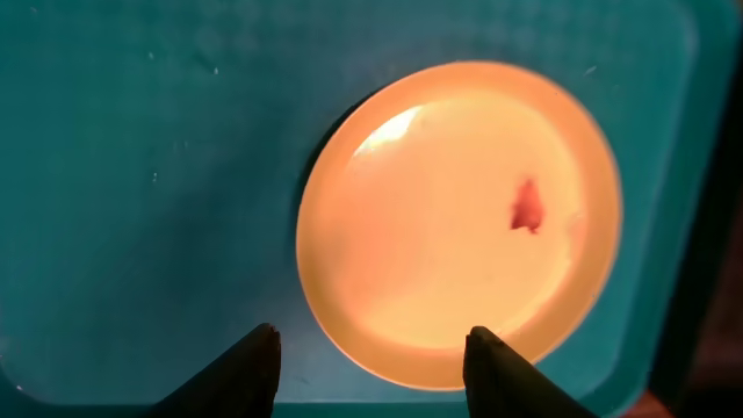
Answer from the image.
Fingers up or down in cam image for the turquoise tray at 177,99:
up
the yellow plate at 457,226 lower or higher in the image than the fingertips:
higher
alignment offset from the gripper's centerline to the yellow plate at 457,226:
52 mm right; 38 mm down
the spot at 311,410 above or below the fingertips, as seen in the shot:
below
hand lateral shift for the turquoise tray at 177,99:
101 mm left
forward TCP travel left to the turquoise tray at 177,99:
127 mm
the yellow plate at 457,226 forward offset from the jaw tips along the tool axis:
131 mm
